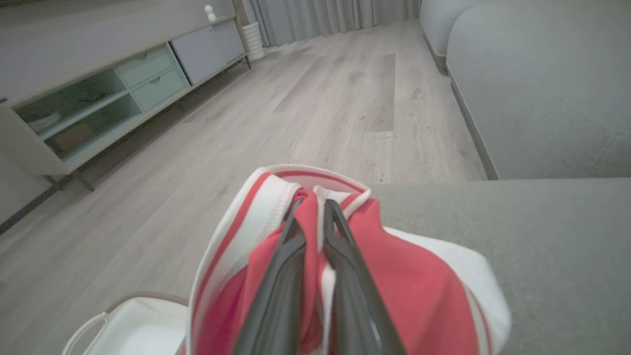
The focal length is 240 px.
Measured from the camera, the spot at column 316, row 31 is 308.0 cm away.
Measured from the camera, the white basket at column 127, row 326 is 51.7 cm away.
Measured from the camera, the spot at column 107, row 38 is 156.0 cm away.
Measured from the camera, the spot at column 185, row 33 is 169.5 cm away.
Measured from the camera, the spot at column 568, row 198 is 20.8 cm away.
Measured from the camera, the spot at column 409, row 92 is 129.9 cm away.
